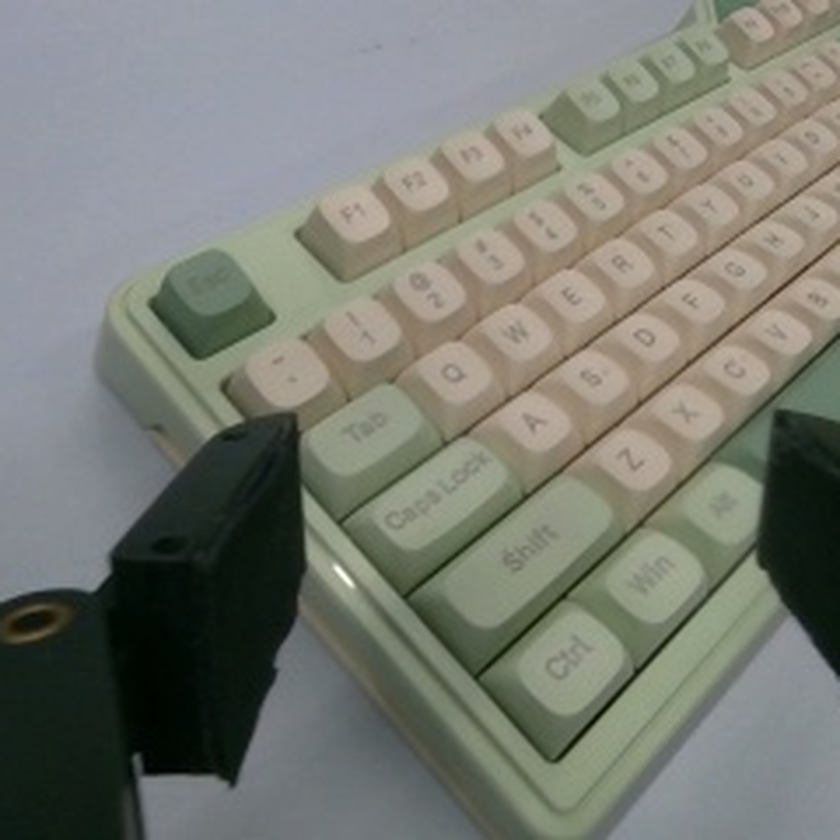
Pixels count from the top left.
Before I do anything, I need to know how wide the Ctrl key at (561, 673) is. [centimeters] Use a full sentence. To grasp the Ctrl key at (561, 673), the gripper must open about 2 centimeters.
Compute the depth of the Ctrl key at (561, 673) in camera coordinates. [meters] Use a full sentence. Looking through the camera, the Ctrl key at (561, 673) is about 0.13 meters away.
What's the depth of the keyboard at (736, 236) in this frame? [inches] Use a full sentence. The keyboard at (736, 236) appears at a camera distance of 8 inches.
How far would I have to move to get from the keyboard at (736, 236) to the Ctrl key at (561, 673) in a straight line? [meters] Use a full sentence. The distance from the keyboard at (736, 236) to the Ctrl key at (561, 673) is 0.14 meters.
